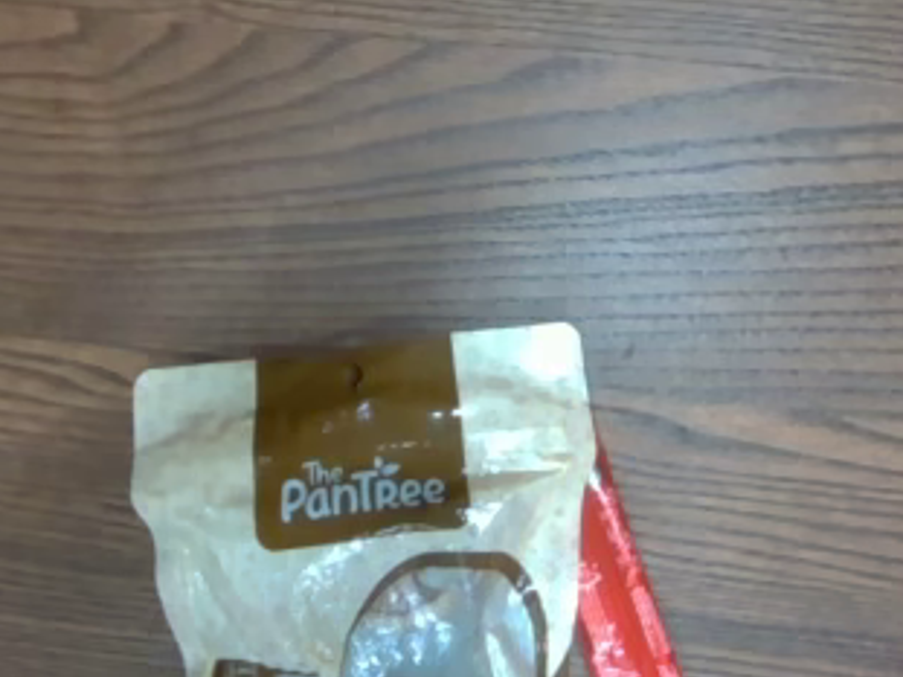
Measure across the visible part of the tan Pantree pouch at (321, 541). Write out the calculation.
Actual size ~ 14.2 cm
Endpoints: (155, 541), (576, 541)
Size in pixels = 576 - 155 = 421 px
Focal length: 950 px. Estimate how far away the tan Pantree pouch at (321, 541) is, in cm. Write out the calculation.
Distance = focal length * actual size / size in pixels = 950 * 14.2 / 421 = 32.0 cm
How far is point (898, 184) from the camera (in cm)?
33.7
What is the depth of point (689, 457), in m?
0.330
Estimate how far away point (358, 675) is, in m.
0.310
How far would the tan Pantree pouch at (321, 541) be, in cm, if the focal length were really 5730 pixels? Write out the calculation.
Distance = focal length * actual size / size in pixels = 5730 * 14.2 / 421 = 193.3 cm
